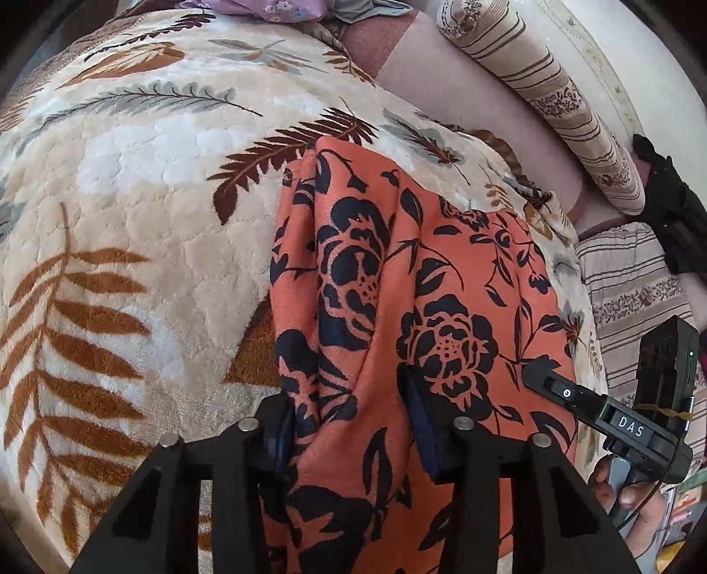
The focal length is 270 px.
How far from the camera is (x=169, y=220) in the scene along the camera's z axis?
0.379 ft

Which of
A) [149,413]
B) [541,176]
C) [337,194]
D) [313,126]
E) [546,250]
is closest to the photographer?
[149,413]

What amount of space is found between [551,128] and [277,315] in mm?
697

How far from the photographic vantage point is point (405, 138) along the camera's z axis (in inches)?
11.29

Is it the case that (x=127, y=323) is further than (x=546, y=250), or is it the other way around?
(x=546, y=250)

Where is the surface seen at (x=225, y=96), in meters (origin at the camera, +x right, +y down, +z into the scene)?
(-0.113, -0.184, 0.169)

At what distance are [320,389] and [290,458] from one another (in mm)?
28

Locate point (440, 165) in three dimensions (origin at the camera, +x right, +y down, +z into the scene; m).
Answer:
(0.112, -0.176, 0.300)

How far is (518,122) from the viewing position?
400 millimetres

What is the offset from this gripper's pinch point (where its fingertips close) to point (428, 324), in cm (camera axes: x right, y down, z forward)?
(4.0, -2.4, 0.5)

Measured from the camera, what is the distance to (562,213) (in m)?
0.504

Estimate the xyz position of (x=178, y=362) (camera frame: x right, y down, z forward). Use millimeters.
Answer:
(-73, 25, 96)

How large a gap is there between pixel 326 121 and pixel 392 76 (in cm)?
30.1

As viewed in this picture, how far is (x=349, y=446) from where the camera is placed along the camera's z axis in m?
0.085

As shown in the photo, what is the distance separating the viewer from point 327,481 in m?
0.077

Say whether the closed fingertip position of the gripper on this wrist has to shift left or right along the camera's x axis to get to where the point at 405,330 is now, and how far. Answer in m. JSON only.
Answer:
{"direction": "right", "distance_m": 0.024}

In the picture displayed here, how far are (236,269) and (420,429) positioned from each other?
0.364 feet

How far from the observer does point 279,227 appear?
0.130m

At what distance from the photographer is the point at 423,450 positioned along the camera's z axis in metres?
0.077

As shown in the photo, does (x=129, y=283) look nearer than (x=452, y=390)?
Yes

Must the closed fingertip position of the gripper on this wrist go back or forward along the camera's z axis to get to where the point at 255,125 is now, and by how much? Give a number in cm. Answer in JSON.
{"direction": "forward", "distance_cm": 4.2}

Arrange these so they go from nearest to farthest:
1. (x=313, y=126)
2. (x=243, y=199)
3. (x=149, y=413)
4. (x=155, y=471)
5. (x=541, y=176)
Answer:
1. (x=155, y=471)
2. (x=149, y=413)
3. (x=243, y=199)
4. (x=313, y=126)
5. (x=541, y=176)

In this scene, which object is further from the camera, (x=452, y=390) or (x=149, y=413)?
(x=452, y=390)

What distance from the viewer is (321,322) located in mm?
103

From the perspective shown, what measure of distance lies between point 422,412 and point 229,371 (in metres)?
0.081

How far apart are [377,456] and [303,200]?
0.386 ft

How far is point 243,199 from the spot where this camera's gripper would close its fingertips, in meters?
0.118
